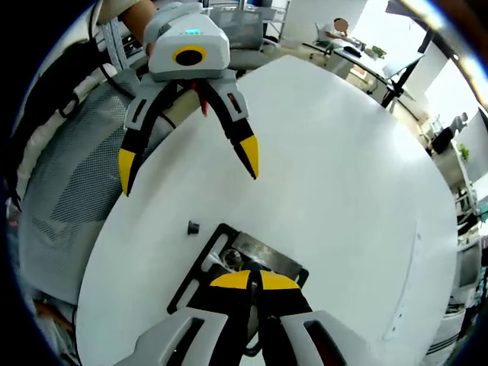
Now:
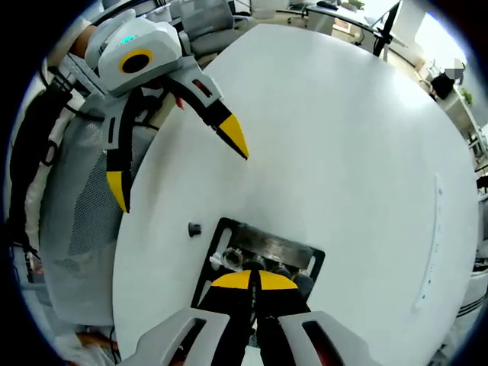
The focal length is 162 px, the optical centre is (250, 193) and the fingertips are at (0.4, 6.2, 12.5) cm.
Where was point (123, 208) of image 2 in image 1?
[124, 190]
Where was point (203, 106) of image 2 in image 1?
[231, 120]
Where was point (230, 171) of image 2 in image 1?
[235, 183]
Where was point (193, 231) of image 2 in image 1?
[191, 229]
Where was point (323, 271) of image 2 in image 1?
[305, 288]
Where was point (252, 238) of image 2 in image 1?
[250, 244]
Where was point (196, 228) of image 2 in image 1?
[195, 227]
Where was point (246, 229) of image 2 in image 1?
[246, 236]
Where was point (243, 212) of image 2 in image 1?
[241, 222]
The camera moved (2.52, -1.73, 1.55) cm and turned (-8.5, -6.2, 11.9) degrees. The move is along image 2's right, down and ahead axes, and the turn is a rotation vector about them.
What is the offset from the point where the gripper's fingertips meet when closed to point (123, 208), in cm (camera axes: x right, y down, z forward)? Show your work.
Same point in image 1: (124, 190)
Lens distortion: too large to triangulate
Estimated depth ≈ 13.6 cm
Right of the camera ≈ -13.8 cm
Down from the camera ≈ 1.7 cm
From the fingertips = (right, down, depth) - fingertips = (-13.8, 1.7, 13.6) - (0.4, 6.2, 12.5) = (-14.2, -4.5, 1.1) cm
Between the fingers? no
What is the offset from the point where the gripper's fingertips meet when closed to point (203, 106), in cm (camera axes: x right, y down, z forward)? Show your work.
Same point in image 1: (231, 120)
Lens distortion: too large to triangulate
Estimated depth ≈ 13.9 cm
Right of the camera ≈ -4.6 cm
Down from the camera ≈ -8.6 cm
From the fingertips = (right, down, depth) - fingertips = (-4.6, -8.6, 13.9) - (0.4, 6.2, 12.5) = (-5.0, -14.8, 1.4) cm
Between the fingers? no
